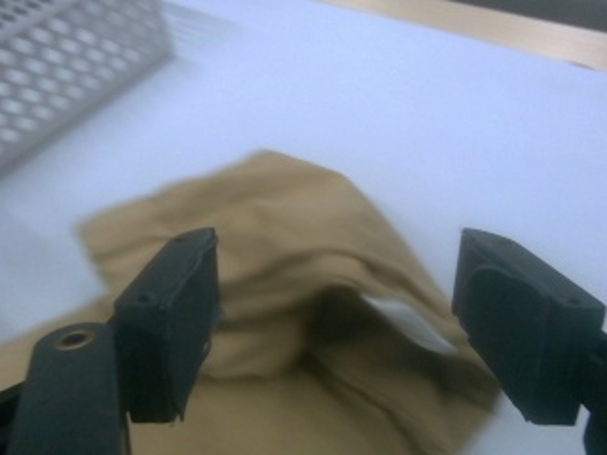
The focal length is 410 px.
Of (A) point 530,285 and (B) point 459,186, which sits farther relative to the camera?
(B) point 459,186

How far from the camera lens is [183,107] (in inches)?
13.32

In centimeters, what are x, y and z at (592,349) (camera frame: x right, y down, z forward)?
(4.8, 2.0, 6.9)

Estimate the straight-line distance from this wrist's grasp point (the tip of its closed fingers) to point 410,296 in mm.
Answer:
95

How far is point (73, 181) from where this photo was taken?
0.297 meters

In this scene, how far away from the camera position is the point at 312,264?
0.625 ft

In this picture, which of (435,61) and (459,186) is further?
(435,61)

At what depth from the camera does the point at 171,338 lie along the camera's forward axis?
0.070 metres

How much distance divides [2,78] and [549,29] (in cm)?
46.0

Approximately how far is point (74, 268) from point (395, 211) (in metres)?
0.199

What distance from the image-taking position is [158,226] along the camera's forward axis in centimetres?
23.6

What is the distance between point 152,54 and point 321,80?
15.6cm

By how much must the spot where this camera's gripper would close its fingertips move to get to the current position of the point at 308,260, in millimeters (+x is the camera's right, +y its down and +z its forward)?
(-5, 9, 79)

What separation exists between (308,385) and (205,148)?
188 millimetres

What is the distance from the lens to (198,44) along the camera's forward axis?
398 mm

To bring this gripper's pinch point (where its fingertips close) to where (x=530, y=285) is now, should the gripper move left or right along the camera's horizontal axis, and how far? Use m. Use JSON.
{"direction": "right", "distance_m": 0.033}

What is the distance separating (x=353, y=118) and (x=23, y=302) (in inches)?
9.75

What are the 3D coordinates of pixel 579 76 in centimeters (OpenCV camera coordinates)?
(21.0, -11.5, 31.4)

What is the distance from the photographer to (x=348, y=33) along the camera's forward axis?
38.4 centimetres

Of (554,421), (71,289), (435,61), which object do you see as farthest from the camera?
(435,61)

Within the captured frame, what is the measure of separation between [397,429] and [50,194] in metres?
0.272

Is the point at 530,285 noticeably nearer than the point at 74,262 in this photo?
Yes

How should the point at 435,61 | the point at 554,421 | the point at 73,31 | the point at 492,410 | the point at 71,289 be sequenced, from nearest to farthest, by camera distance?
the point at 554,421, the point at 492,410, the point at 71,289, the point at 73,31, the point at 435,61

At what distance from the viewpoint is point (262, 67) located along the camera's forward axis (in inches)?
14.30

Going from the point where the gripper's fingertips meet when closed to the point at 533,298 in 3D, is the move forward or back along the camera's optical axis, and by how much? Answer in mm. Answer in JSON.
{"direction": "back", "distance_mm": 40}

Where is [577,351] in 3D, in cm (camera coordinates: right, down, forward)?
(4.6, 2.1, 6.9)

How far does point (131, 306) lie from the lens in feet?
0.221
